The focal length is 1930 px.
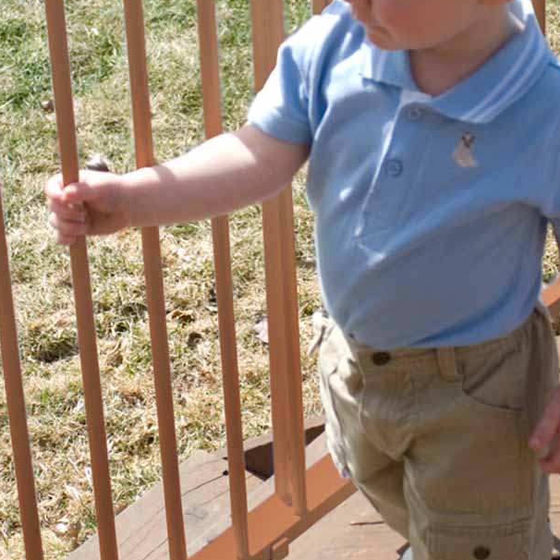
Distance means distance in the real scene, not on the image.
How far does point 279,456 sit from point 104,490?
17.7 inches

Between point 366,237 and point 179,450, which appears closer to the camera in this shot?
point 366,237

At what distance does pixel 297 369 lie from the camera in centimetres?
284

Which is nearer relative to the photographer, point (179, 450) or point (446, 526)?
point (446, 526)

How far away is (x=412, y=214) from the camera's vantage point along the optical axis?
227 cm

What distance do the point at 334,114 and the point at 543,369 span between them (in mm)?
445

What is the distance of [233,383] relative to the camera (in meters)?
2.71

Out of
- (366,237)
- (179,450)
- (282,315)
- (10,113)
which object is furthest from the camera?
(10,113)

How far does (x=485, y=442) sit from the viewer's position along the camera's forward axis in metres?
2.44

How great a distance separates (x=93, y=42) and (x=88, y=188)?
3040 millimetres

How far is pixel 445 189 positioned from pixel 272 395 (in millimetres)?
648

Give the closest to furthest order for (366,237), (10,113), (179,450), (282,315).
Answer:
(366,237) → (282,315) → (179,450) → (10,113)

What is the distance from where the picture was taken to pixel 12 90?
5.02 meters

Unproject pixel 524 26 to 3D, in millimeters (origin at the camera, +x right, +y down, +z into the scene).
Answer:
(284, -295, 2239)

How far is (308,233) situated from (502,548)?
2.10 meters

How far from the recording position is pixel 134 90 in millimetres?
2349

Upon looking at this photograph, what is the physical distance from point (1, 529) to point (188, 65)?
1.82 meters

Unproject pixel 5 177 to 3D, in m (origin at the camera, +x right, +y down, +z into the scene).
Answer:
(-0.67, -0.25, 4.68)

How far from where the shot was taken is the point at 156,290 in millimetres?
2540

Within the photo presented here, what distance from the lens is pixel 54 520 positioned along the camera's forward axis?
3.71 meters

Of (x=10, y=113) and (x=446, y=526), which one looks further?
(x=10, y=113)

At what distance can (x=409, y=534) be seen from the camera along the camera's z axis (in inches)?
103

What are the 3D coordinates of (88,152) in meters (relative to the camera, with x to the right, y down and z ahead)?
(-0.47, -0.32, 4.75)
